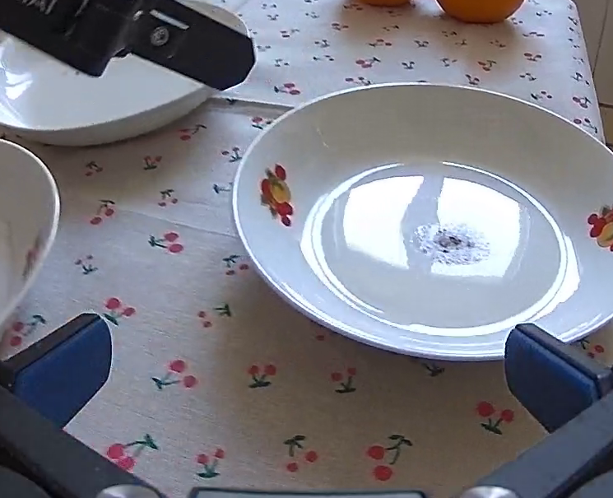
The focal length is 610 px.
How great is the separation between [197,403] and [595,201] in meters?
0.195

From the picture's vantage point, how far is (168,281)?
258 millimetres

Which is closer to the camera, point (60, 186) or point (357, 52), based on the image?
point (60, 186)

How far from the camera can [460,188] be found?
298 mm

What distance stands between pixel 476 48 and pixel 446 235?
8.57 inches

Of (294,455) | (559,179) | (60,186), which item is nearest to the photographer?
(294,455)

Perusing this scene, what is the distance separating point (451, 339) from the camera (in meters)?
0.220

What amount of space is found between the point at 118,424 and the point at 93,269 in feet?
0.273

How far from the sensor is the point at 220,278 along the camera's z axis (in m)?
0.260

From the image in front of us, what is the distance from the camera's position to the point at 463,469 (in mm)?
191

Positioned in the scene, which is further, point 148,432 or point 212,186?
point 212,186

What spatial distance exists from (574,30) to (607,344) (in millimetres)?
336

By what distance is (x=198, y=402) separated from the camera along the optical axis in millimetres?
214

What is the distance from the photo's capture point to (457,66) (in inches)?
15.83

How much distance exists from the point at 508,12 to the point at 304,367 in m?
0.363

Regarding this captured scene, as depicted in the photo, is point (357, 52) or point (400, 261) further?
point (357, 52)

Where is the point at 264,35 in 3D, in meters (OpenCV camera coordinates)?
(-0.032, -0.159, 0.440)

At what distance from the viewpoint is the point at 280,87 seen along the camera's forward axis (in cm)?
38.2

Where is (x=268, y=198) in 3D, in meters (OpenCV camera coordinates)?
(-0.016, -0.022, 0.265)

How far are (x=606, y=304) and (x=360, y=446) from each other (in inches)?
4.02

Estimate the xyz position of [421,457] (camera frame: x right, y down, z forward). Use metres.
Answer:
(0.038, 0.071, 0.196)

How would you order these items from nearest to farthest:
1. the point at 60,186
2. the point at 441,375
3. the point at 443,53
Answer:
the point at 441,375 → the point at 60,186 → the point at 443,53

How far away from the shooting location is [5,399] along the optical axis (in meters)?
0.076
